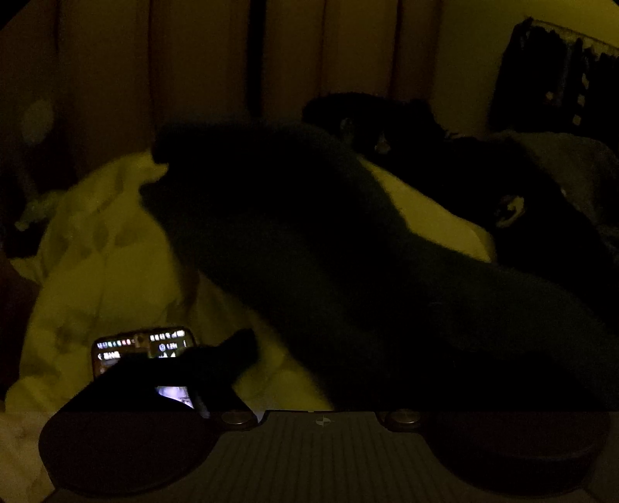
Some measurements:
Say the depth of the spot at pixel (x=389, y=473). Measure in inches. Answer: 1.8 inches
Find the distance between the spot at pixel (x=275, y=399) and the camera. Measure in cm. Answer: 12.7 centimetres
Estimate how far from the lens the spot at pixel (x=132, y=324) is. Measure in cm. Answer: 15.5 centimetres
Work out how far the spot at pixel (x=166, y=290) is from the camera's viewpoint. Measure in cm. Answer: 17.4 centimetres
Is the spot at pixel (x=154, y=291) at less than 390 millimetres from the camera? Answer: yep
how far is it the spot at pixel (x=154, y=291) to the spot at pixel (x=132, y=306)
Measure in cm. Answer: 1.9 centimetres
